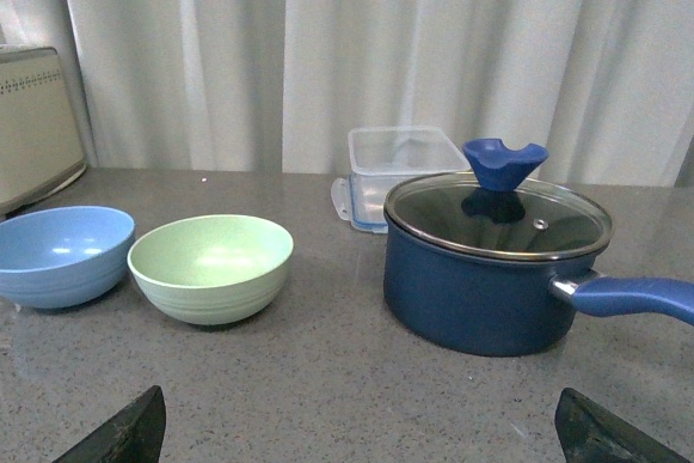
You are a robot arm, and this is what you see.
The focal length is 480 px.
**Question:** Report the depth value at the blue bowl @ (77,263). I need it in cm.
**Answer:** Roughly 36.5 cm

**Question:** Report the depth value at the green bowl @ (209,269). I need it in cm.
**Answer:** Roughly 43.8 cm

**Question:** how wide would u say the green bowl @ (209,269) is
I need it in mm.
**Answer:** Roughly 113 mm

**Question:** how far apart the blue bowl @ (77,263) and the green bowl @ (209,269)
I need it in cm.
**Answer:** Roughly 11.4 cm

